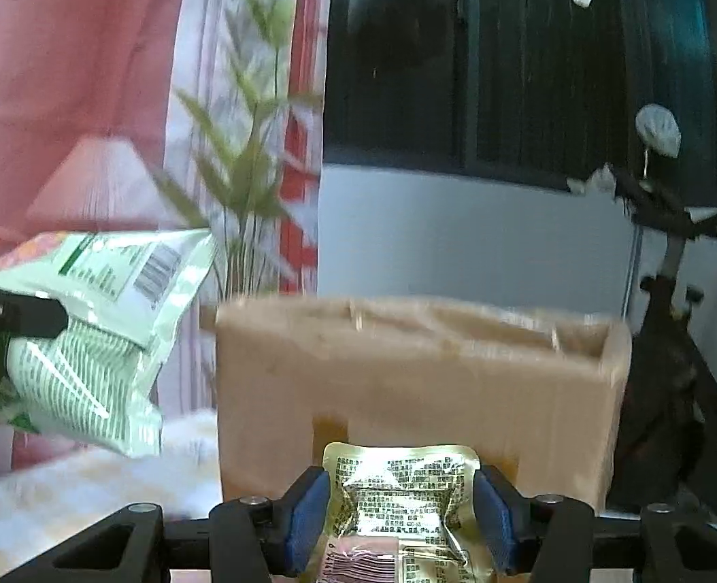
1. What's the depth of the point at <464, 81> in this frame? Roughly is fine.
Its depth is about 155 cm.
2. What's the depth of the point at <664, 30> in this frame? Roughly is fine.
Its depth is about 161 cm.
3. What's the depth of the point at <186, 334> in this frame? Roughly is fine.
Its depth is about 80 cm.
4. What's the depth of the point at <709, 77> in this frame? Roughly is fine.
Its depth is about 144 cm.
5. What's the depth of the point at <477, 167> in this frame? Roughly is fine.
Its depth is about 155 cm.
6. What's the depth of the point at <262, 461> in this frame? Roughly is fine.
Its depth is about 36 cm.
